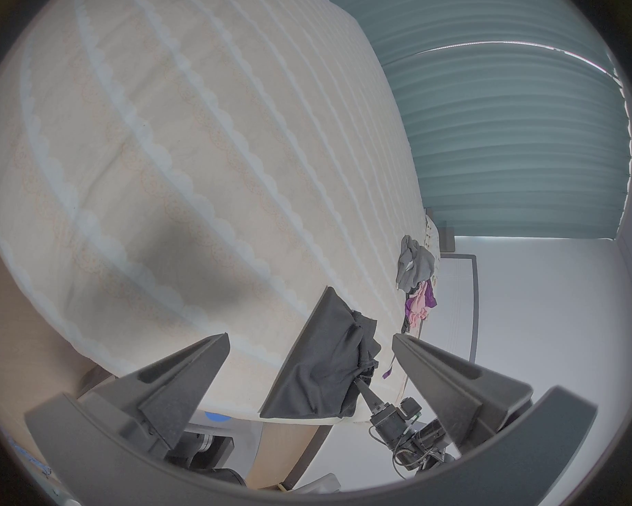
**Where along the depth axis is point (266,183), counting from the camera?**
About 19 cm from the camera.

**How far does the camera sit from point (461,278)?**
About 128 cm from the camera.

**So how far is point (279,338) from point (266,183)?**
The distance is about 19 cm.

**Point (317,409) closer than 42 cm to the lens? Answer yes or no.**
yes

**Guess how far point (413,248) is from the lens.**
It's roughly 67 cm from the lens.

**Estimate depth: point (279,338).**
Roughly 21 cm from the viewpoint.

